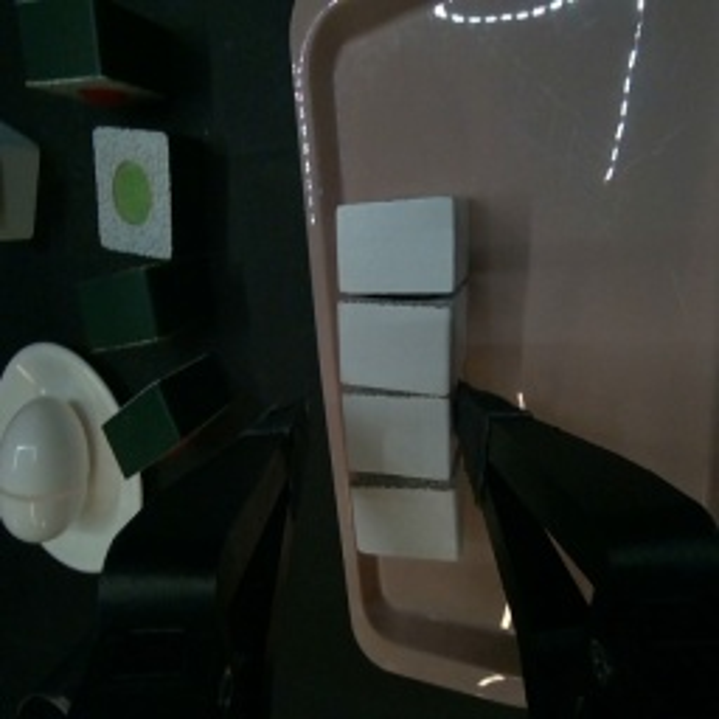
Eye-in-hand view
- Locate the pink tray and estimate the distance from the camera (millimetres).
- 577,341, 163 mm
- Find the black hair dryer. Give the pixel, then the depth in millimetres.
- I'd need a view that shows the black hair dryer, and this one doesn't.
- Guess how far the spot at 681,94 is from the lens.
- 141 mm
